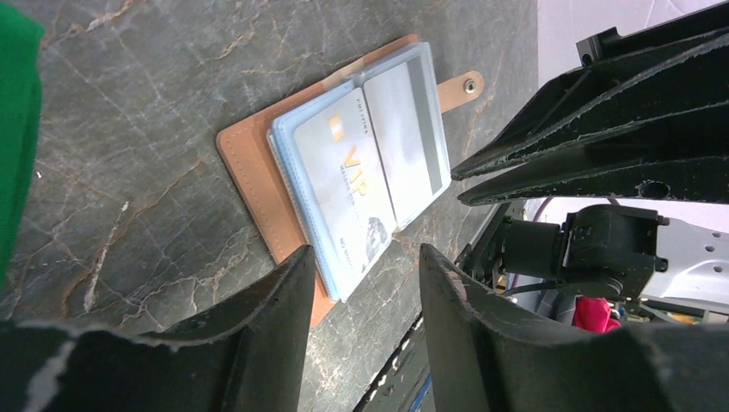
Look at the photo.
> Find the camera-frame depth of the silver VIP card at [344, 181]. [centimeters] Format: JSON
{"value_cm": 17.5}
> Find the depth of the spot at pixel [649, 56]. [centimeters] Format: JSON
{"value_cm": 14.7}
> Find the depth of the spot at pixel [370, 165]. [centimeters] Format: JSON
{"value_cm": 19.2}
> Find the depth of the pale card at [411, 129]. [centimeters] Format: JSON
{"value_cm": 22.1}
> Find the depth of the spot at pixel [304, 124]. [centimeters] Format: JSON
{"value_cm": 15.1}
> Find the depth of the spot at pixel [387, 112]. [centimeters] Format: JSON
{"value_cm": 19.9}
